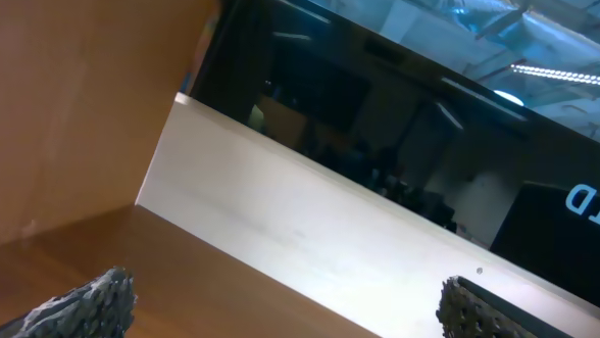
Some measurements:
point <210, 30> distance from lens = 1.023 m
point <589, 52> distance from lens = 0.985 m
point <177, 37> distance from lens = 0.880 m
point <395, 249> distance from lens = 1.002 m
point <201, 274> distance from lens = 0.857 m
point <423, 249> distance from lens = 0.995 m
